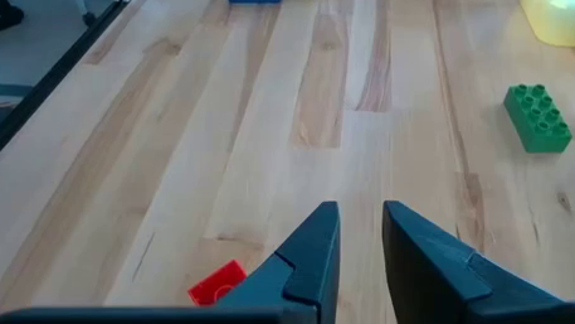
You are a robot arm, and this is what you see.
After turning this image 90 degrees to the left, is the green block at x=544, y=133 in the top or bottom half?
top
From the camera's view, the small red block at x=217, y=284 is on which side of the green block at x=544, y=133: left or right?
left
